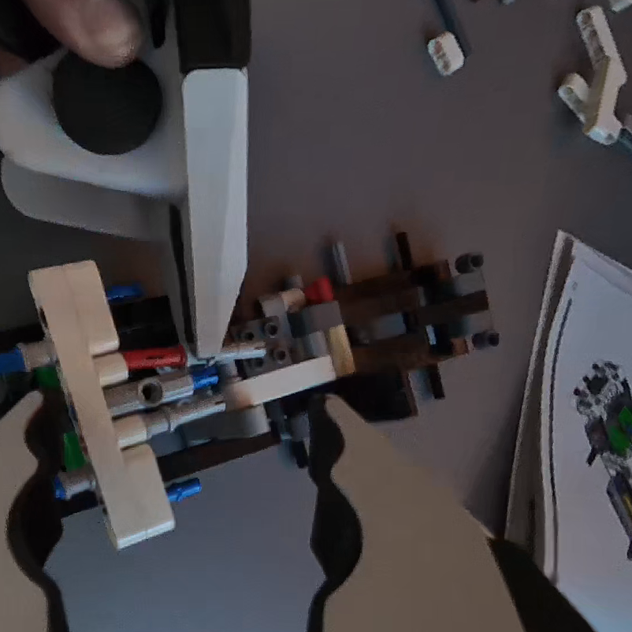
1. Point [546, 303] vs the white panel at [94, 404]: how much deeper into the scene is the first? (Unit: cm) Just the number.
19
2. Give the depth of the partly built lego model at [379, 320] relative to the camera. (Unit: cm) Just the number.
25
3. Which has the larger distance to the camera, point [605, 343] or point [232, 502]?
point [605, 343]
